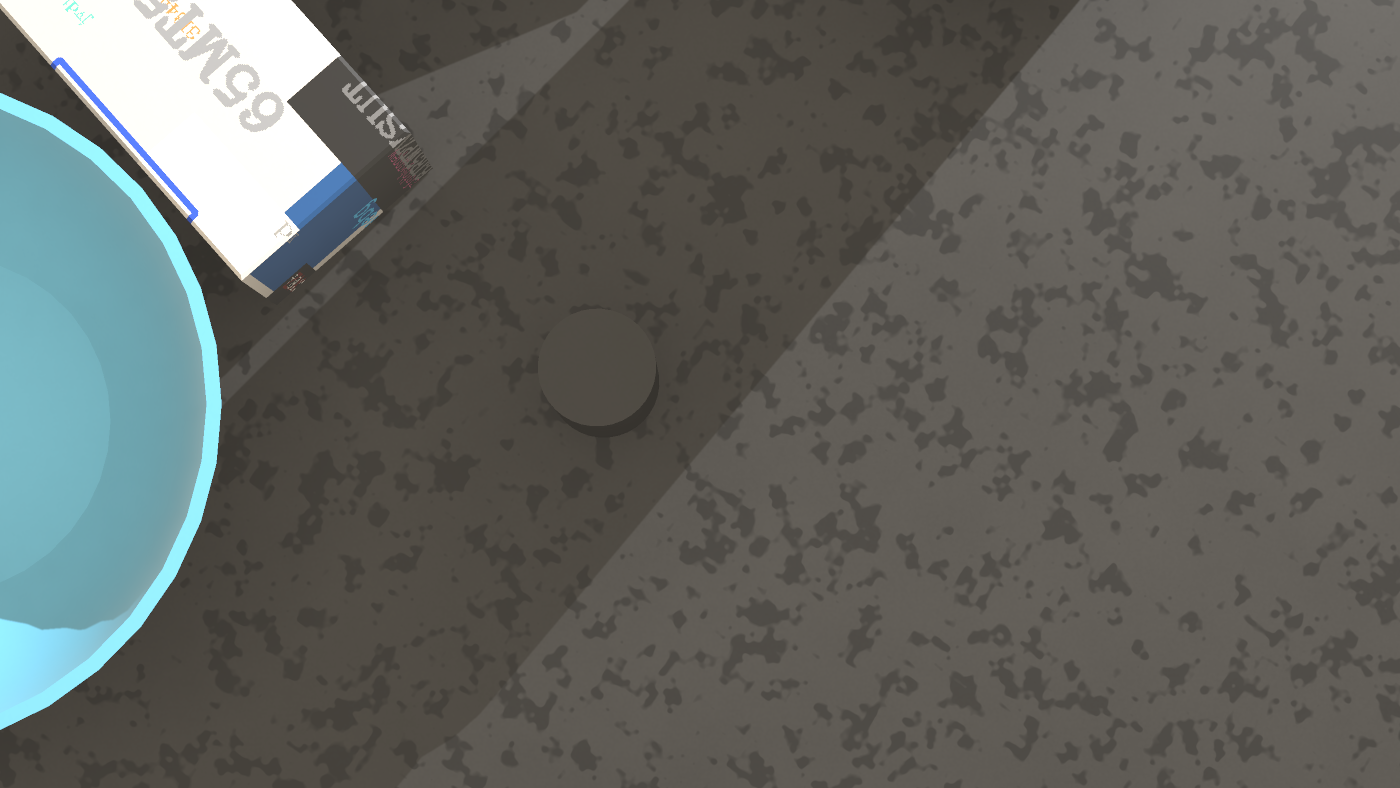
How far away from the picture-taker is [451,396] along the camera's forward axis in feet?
1.59

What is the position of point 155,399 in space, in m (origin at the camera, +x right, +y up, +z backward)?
(-0.115, -0.001, -0.471)

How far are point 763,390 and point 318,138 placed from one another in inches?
4.30

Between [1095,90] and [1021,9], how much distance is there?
0.02m

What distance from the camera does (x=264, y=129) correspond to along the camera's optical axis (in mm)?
452

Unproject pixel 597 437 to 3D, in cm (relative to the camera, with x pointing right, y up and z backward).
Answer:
(-2.2, -0.9, -48.5)

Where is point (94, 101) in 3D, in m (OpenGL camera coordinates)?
(-0.122, 0.059, -0.453)

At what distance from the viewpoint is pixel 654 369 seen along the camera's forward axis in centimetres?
45.4

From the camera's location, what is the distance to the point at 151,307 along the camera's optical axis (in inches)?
18.39

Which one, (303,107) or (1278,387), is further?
(1278,387)

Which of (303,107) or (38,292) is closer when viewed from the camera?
(303,107)

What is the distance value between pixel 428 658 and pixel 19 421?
102 millimetres

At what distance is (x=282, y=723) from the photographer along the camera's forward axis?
0.48m

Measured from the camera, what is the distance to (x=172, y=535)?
448 mm

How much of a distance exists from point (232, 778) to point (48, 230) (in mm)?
123

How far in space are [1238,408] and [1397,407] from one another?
0.03 metres

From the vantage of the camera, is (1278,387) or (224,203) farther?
(1278,387)

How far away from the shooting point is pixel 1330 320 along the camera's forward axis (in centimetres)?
48.7

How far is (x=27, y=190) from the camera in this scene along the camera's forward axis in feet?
1.54

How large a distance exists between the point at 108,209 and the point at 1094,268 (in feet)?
0.69

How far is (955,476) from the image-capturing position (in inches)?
19.06
